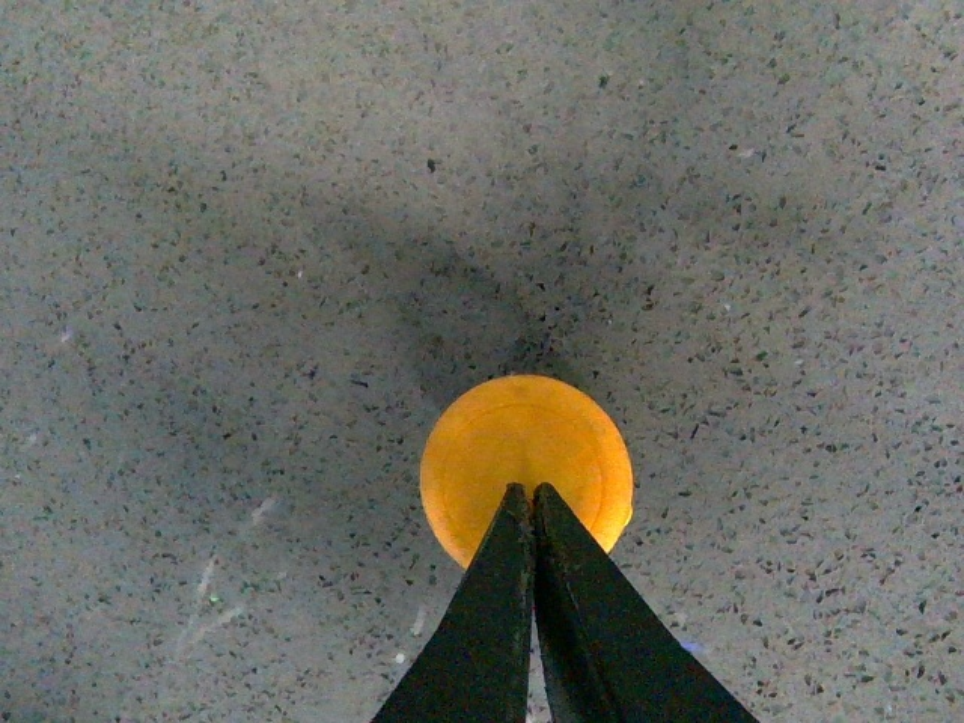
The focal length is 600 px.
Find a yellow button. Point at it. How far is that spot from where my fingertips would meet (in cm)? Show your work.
Where the fingertips would meet: at (529, 503), depth: about 10.0 cm
Yellow button: at (530, 430), depth: about 10.3 cm
Ahead = object depth - fingertip depth = 10.3 - 10.0 = 0.3 cm
Right of the fingertips: about 0.0 cm
Down from the fingertips: about -1.2 cm
Straight-line distance = sqrt(ahead^2 + right^2 + down^2) = sqrt(0.3^2 + 0.0^2 + (-1.2)^2) = 1.2 cm
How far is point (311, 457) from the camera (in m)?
0.187
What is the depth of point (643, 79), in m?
0.174
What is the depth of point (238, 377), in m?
0.192
